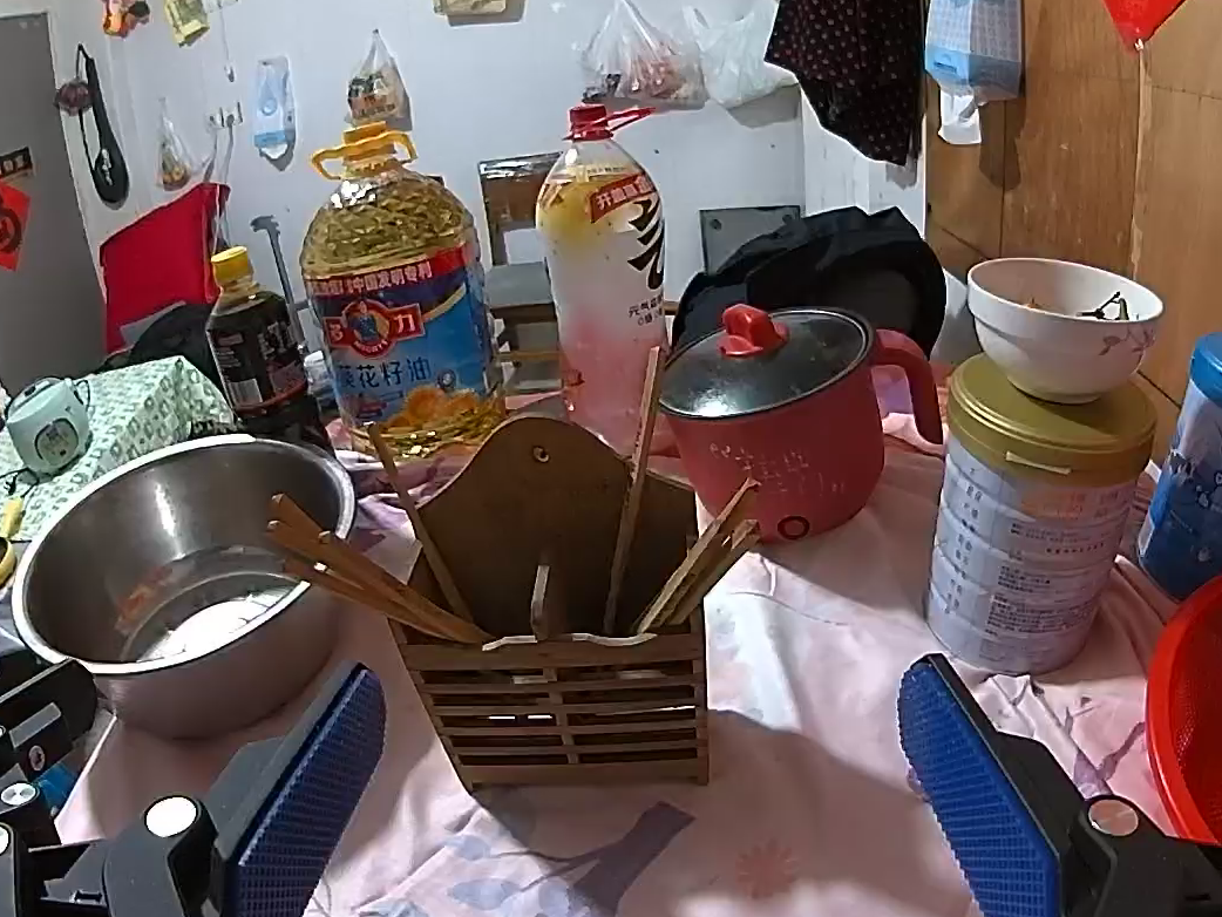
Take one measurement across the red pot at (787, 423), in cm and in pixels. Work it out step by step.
Actual size: about 16.5 cm
Edge pixels: (768, 313), (771, 543)
Apparent size = sqrt((771 - 768)^2 + (543 - 313)^2) = 230 px
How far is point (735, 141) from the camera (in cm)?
233.9
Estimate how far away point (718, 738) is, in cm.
39.7
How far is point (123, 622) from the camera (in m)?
0.460
